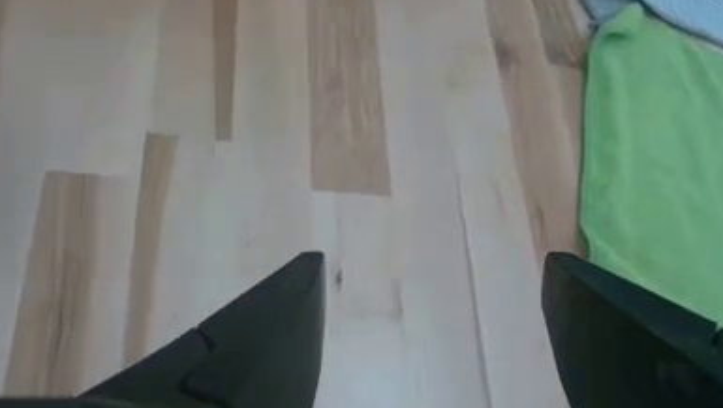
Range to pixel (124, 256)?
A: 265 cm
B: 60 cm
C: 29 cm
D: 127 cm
C

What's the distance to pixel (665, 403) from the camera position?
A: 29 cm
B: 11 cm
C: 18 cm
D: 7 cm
D

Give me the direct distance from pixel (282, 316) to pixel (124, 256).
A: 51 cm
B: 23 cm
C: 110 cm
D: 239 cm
B

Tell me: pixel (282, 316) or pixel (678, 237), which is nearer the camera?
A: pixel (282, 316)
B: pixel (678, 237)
A

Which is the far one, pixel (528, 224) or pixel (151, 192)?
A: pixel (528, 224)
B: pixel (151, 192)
A

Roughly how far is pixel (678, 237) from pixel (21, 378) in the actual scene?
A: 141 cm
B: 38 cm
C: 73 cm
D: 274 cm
B

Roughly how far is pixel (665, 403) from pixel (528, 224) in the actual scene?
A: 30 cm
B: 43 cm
A

